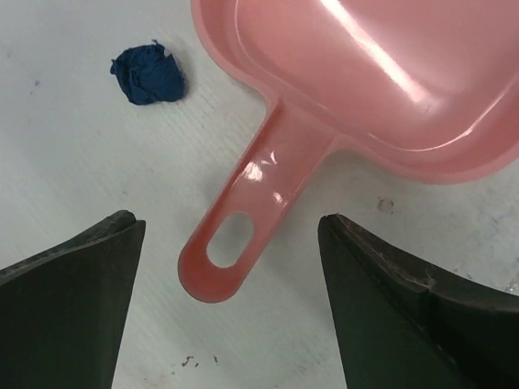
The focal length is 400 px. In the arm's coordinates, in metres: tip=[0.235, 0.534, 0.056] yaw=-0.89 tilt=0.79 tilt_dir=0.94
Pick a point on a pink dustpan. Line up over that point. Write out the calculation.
Pink dustpan: pixel (413, 53)
Where the gripper would land: (234, 211)
Error right in the image ≈ 0.068 m
Error up in the image ≈ 0.063 m
Image right, in the arm's axes = (cos(yaw), sin(yaw)) = (cos(-0.89), sin(-0.89)) = (0.629, -0.777)
Image up, in the arm's axes = (-sin(yaw), cos(yaw)) = (0.777, 0.629)
Move = error right × image right + error up × image up = 0.068 × (0.629, -0.777) + 0.063 × (0.777, 0.629) = (0.092, -0.013) m
New position = tip + move = (0.235, 0.534) + (0.092, -0.013) = (0.327, 0.521) m
Distance to move = √(0.092² + (-0.013)²) = 0.093 m
Lined up already (within 0.02 m)? 0.093 ≥ 0.02, so no
